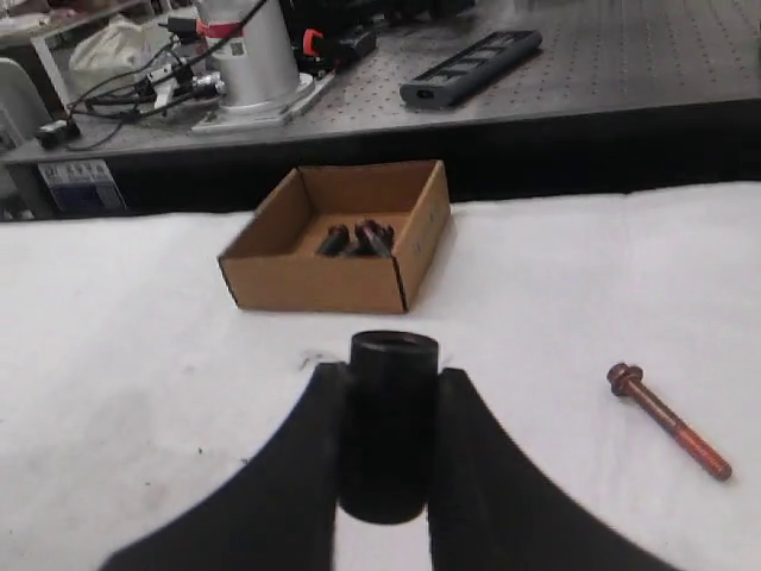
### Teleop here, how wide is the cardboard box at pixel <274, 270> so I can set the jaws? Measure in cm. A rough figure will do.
17

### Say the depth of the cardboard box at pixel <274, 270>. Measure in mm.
444

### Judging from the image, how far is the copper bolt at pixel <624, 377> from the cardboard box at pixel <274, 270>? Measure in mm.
256

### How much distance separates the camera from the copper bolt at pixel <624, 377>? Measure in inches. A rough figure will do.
12

